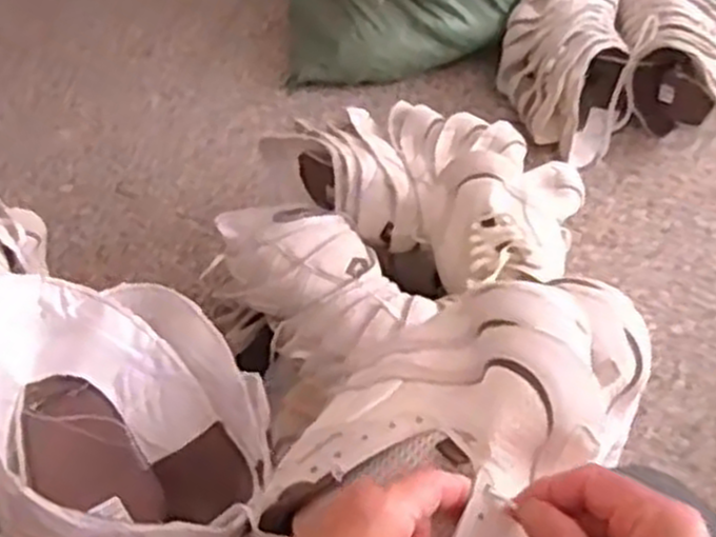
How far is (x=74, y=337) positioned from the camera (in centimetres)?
48.6

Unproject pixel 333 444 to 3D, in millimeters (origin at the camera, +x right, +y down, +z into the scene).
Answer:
(-15, 88, 424)

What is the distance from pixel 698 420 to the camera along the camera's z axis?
3.506 feet

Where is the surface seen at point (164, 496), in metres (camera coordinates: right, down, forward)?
(-0.115, 0.133, 0.488)

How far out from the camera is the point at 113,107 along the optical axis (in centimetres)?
138.2

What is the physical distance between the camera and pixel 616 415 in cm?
55.2

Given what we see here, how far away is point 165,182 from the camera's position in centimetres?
129.3

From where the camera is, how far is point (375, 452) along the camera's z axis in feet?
1.369

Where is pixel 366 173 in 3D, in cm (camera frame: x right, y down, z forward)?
(0.6, -11.3, 97.4)

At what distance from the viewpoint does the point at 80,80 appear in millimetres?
1432

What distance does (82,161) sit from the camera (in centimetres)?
129.7

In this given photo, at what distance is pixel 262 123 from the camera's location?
1412 mm
